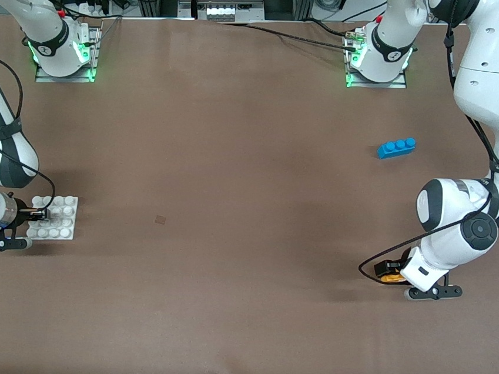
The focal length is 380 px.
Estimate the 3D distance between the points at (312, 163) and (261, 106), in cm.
25.3
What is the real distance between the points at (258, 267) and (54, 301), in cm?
56.3
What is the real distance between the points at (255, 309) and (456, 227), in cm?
52.3
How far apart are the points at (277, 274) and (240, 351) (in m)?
0.229
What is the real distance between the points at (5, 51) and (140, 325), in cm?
103.7
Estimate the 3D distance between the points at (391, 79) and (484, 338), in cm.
81.7
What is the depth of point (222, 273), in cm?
105.9
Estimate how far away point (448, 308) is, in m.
1.027
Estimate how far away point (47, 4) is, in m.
1.069
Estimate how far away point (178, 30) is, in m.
1.314
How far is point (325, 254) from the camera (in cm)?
107.8
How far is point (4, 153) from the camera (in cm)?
74.5
